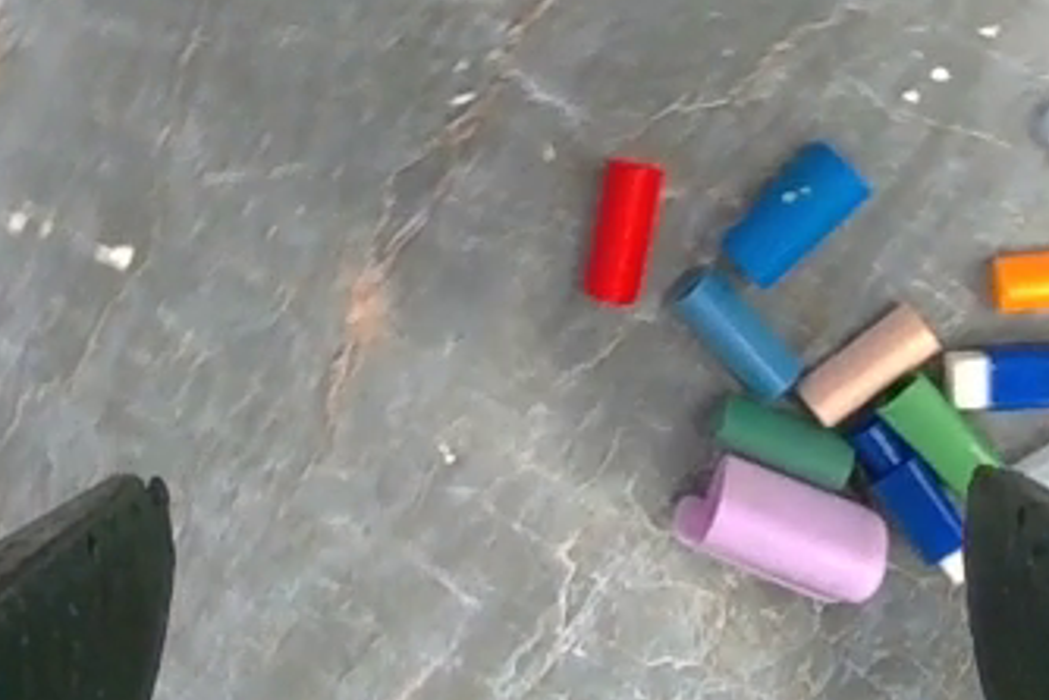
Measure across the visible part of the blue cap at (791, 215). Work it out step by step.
Real size ~ 3.2 cm
Edges: (738, 269), (846, 161)
Size in the image = sqrt((846 - 738)**2 + (269 - 161)**2) = 153 px
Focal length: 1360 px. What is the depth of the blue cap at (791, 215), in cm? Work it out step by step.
Distance = focal length * real size / size in the image = 1360 * 3.2 / 153 = 28.4 cm
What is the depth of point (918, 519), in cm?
29.5
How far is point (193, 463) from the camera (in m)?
0.313
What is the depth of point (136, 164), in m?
0.300
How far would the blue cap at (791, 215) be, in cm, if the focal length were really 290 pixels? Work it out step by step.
Distance = focal length * real size / size in the image = 290 * 3.2 / 153 = 6.1 cm
